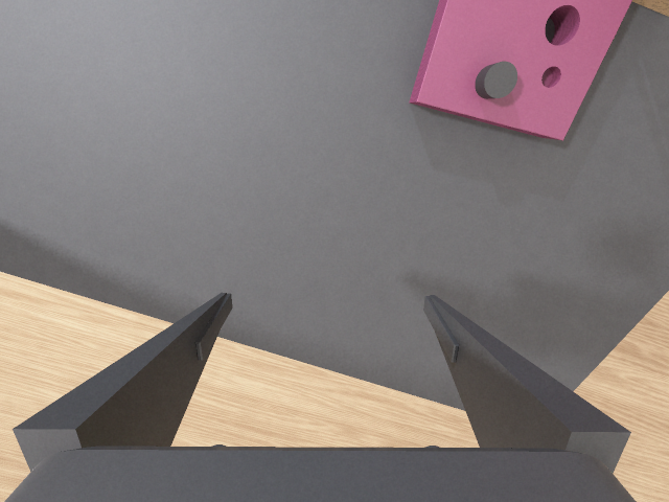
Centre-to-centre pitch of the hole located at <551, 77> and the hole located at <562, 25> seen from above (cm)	3
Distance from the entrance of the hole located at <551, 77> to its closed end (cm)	1
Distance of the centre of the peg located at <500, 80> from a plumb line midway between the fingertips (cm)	14
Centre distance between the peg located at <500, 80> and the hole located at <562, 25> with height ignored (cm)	5
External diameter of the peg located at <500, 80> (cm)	2
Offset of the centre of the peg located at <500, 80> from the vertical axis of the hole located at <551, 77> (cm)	4
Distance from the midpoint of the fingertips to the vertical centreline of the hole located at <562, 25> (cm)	19
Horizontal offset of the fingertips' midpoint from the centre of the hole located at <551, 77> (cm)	17
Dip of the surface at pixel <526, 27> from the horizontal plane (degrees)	0
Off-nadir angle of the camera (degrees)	24
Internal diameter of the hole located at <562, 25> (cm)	2
